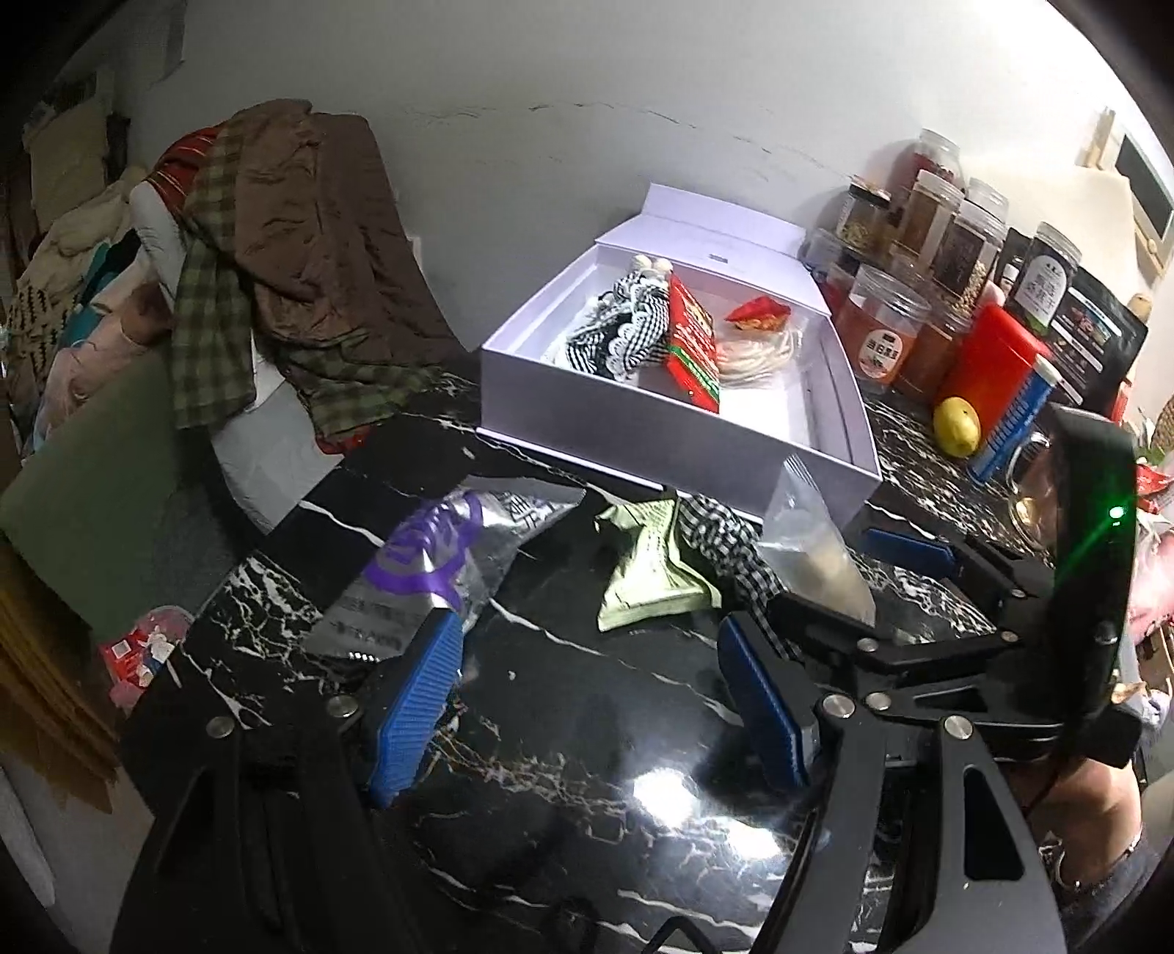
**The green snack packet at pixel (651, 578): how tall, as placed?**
It stands 27 mm high.

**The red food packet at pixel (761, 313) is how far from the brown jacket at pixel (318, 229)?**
~641 mm

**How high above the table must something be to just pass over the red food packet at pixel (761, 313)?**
Its top is 66 mm up.

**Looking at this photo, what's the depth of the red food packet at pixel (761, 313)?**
Maybe 310 mm.

